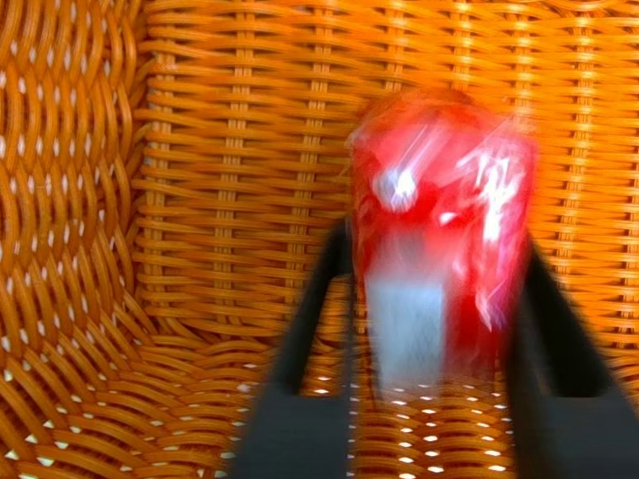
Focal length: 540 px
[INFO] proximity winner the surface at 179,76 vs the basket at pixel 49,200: The basket at pixel 49,200
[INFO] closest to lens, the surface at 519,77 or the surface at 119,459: The surface at 119,459
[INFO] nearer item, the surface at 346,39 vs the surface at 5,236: The surface at 5,236
